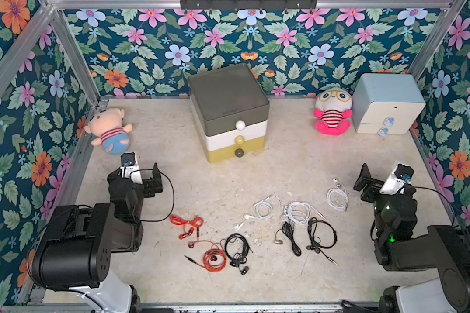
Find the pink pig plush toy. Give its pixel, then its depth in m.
(106, 123), 1.059 m
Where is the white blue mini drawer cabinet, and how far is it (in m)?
(375, 104), 1.005 m
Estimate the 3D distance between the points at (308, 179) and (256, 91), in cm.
32.3
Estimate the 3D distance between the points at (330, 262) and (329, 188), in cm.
21.7
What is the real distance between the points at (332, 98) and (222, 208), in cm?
54.1
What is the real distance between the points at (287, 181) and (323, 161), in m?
0.144
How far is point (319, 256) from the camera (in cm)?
86.0
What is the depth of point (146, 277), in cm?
82.9
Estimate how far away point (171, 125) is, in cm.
114.7
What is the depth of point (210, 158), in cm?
103.1
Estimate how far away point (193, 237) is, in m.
0.892
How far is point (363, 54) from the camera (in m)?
1.124
